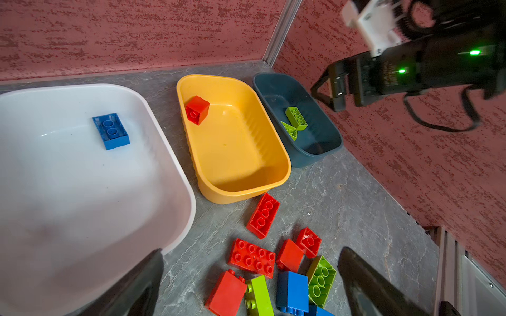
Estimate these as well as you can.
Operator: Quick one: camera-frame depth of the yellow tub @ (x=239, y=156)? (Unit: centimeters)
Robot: Approx. 36.2 cm
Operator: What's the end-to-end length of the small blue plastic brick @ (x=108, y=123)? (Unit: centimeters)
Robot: Approx. 5.4 cm
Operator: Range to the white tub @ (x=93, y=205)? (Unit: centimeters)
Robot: Approx. 23.1 cm
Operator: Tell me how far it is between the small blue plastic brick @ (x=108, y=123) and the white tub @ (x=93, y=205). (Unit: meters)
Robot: Approx. 0.119 m
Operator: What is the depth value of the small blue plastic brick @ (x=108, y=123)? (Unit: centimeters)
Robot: Approx. 27.7 cm
